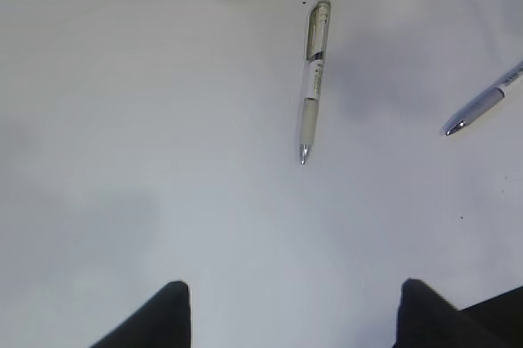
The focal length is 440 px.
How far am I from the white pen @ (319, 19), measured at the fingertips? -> 306 millimetres
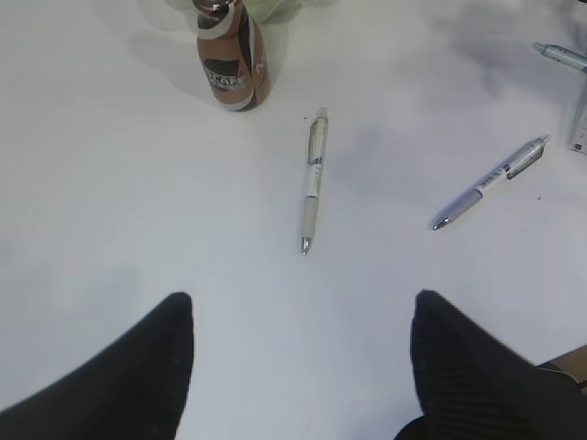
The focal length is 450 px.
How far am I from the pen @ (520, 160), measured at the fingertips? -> 375 millimetres
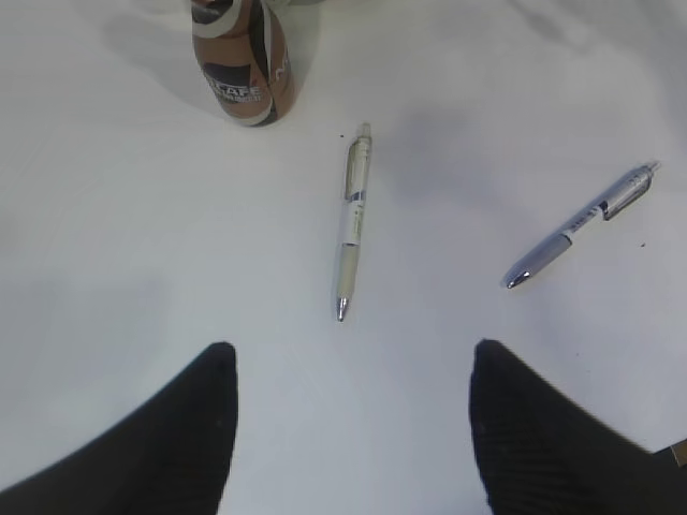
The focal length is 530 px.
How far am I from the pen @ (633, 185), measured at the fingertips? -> 342 millimetres
